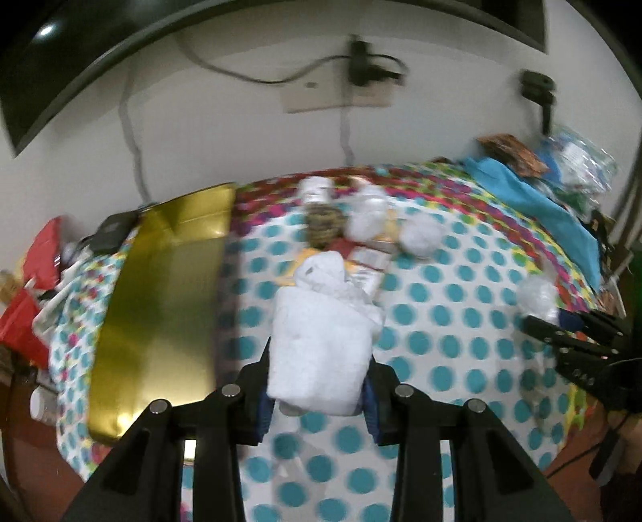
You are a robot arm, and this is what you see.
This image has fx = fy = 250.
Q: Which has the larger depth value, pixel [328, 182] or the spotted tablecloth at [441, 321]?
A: I'd go with pixel [328, 182].
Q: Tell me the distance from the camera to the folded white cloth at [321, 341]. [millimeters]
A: It's roughly 92 mm from the lens.
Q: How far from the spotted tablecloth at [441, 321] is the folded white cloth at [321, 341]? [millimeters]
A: They're about 176 mm apart.
